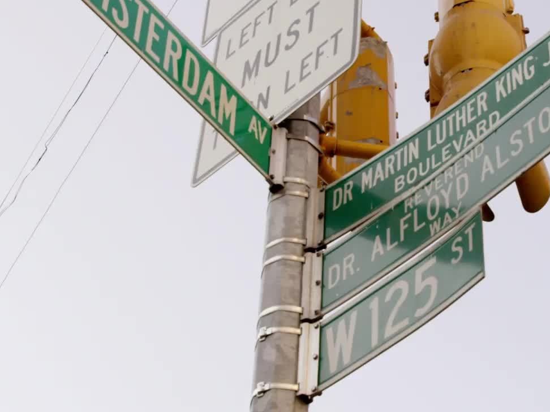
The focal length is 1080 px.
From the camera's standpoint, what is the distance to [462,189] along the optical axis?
396 centimetres

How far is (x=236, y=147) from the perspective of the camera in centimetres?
412

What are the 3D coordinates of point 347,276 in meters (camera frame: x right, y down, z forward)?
(0.27, 0.26, 4.05)

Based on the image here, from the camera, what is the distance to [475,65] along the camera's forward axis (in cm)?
493

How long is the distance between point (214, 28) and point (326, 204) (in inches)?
45.2

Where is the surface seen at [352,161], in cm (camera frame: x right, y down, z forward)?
(42, -25, 594)

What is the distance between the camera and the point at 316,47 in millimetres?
4384

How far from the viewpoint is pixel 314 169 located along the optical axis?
444 centimetres

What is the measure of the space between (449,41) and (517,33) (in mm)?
407

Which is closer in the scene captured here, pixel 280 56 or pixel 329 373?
pixel 329 373

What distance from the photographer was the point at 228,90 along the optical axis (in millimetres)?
4152

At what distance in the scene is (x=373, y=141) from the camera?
5.60 metres

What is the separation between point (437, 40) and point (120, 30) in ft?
6.48

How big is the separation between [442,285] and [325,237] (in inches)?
23.6

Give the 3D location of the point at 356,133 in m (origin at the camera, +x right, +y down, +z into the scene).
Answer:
(0.42, -0.38, 5.65)

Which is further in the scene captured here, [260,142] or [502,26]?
[502,26]

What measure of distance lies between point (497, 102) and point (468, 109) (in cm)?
13

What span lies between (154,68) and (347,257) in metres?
1.01

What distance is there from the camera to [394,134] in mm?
5778

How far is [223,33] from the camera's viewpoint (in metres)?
4.94

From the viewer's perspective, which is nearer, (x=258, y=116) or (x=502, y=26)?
(x=258, y=116)
